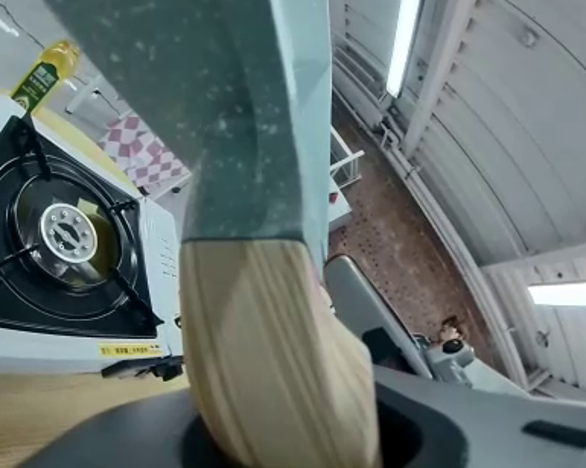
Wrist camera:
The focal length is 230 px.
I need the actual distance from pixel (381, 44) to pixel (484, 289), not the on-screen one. My estimate is 3358mm.
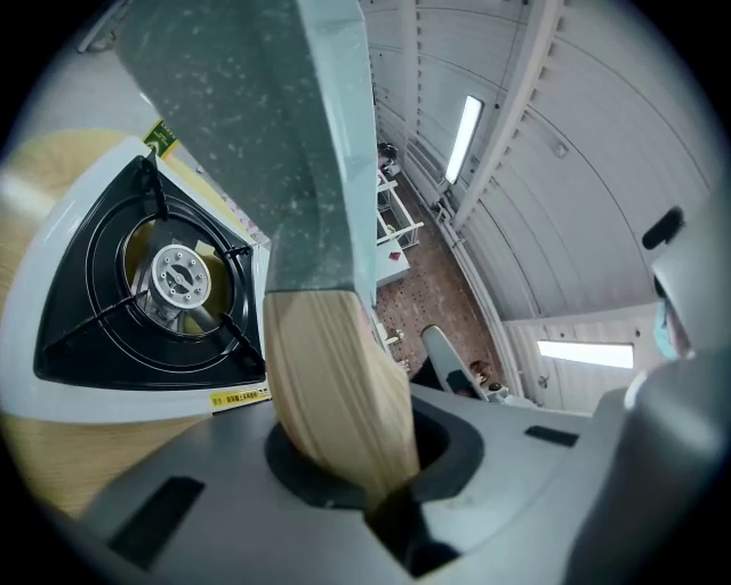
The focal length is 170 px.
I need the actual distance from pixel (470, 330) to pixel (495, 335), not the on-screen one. My estimate is 446mm.
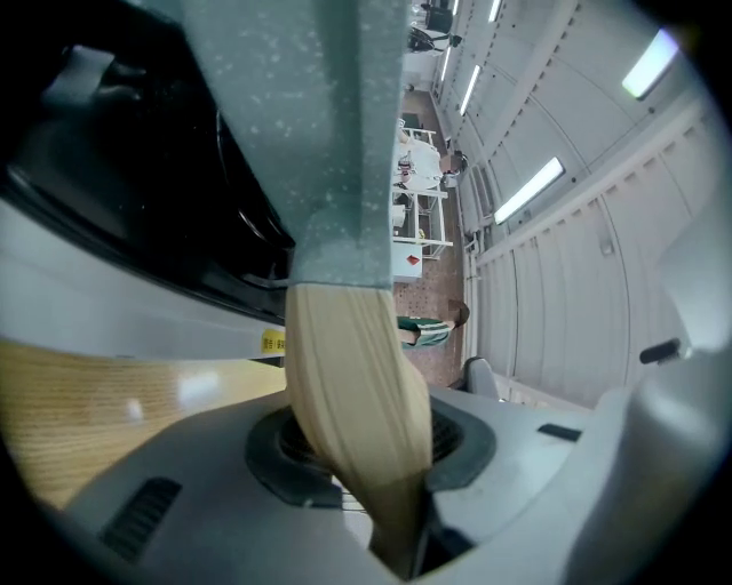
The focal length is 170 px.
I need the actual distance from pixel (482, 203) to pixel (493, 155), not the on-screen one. My estimate is 1089mm.
